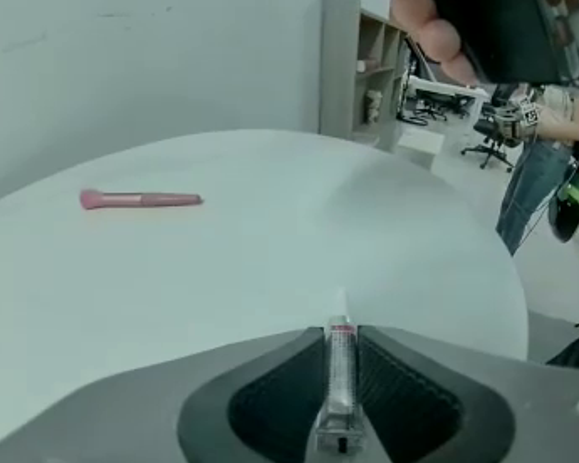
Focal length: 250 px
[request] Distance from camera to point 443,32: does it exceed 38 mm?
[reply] yep
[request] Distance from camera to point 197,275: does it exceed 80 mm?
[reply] yep
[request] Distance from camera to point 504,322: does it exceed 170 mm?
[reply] nope
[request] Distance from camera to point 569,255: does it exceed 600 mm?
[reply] yep
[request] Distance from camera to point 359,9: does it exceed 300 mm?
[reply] yep
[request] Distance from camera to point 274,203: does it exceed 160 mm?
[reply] yep
